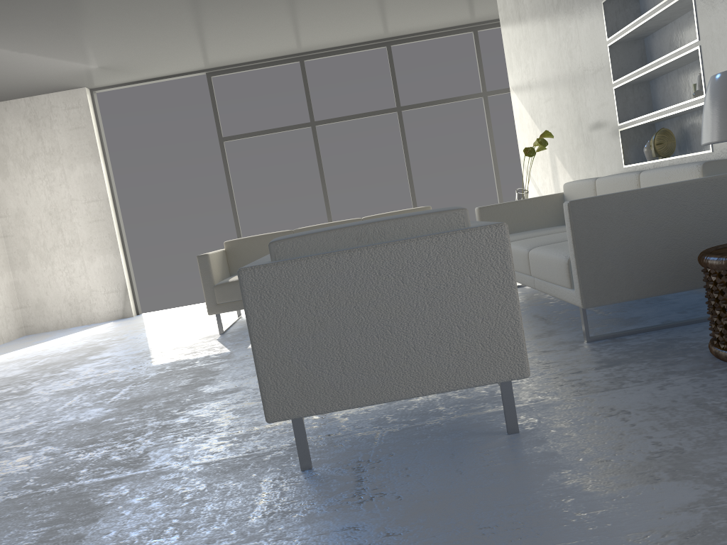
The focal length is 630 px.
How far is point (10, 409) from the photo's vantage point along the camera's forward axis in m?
3.26

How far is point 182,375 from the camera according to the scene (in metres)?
3.35

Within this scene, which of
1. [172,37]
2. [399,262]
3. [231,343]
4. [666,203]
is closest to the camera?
[399,262]

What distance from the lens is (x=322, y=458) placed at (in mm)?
1837

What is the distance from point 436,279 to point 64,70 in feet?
18.3

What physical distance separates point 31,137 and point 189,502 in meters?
6.22

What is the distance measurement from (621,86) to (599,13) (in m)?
0.47

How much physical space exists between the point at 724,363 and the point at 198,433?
182cm

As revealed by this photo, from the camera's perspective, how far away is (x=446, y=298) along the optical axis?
1718 millimetres

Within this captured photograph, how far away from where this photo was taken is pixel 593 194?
376 cm

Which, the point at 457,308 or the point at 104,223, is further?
the point at 104,223

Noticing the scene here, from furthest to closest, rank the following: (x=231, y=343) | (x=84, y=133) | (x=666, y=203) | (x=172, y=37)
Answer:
(x=84, y=133), (x=172, y=37), (x=231, y=343), (x=666, y=203)

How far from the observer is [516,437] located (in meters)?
1.75

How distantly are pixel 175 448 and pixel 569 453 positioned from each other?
1.31 metres

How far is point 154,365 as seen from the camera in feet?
12.5

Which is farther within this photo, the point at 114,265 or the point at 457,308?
the point at 114,265

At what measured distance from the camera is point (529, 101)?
17.7 ft

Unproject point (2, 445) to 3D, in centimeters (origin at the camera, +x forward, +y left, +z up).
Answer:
(259, 148, -71)

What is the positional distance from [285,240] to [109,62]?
5117 mm

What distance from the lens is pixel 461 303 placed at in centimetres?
172

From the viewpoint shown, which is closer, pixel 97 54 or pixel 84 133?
pixel 97 54

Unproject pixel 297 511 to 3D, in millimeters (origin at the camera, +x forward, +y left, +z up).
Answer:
(1530, 161, -580)

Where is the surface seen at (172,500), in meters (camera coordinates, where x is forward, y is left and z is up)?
(1.72, 0.52, -0.62)
